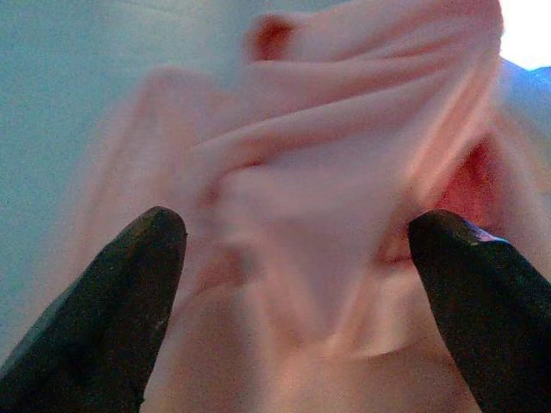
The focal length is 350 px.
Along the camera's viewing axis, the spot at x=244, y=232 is 10.8 cm out.
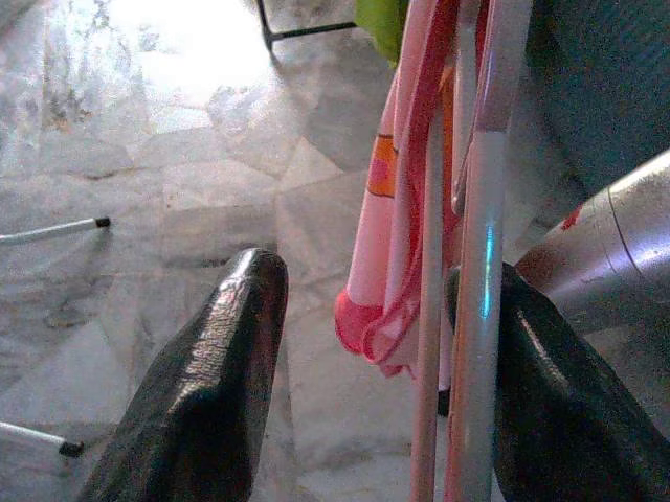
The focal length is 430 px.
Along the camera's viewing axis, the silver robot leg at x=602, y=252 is 29.0 cm out.
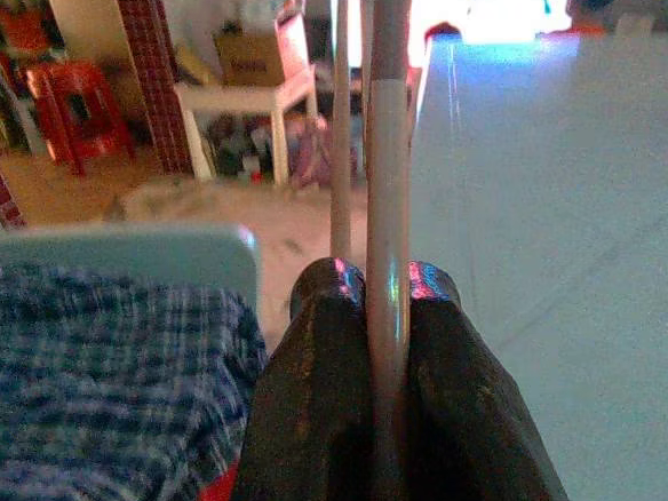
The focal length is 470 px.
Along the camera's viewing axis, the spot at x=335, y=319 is 6.9 cm out.
